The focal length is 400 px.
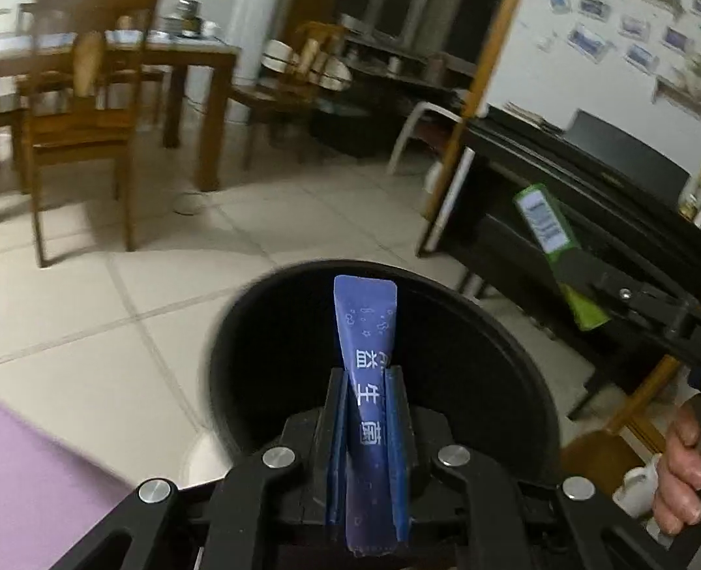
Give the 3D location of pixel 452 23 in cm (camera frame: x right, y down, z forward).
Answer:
(130.4, -342.8, 436.3)

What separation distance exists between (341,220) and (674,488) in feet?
6.915

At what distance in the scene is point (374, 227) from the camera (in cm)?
225.4

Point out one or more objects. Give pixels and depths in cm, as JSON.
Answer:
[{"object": "blue sachet", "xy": [370, 369], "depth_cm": 11.9}, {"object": "black piano", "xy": [604, 173], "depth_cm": 129.6}, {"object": "black round bin", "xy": [259, 330], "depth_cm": 28.3}, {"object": "green pack", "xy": [546, 219], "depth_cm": 24.8}]

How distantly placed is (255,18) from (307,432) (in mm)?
3578

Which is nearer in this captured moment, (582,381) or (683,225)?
(683,225)

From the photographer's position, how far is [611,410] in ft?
4.796

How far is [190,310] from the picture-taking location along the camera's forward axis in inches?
52.08

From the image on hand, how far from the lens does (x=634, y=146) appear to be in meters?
1.280

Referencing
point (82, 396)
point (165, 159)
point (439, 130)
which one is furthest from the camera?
point (439, 130)

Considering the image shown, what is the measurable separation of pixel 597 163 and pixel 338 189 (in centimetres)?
163.6

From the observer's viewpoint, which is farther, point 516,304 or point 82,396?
point 516,304

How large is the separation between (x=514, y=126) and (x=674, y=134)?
2.717 feet

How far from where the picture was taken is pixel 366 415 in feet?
0.346

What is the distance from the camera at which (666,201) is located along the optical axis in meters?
1.201

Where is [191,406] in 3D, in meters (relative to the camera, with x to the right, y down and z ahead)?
(-0.441, 0.334, 1.022)

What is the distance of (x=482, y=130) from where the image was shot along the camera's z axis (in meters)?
1.631

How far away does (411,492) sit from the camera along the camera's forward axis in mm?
71
